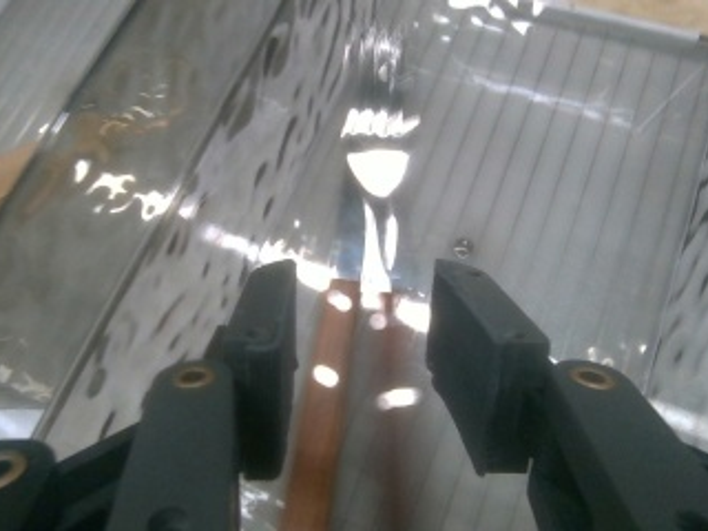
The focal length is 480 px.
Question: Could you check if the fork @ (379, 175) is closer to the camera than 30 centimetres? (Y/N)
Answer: Y.

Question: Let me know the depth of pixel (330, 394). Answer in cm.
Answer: 17.6 centimetres.

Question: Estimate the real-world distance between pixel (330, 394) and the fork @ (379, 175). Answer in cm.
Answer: 9.1 centimetres.

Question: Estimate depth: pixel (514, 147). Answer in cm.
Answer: 20.5 centimetres.

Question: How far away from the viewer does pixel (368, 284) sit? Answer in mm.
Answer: 190 millimetres.

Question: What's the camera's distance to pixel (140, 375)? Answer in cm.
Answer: 13.1 centimetres.

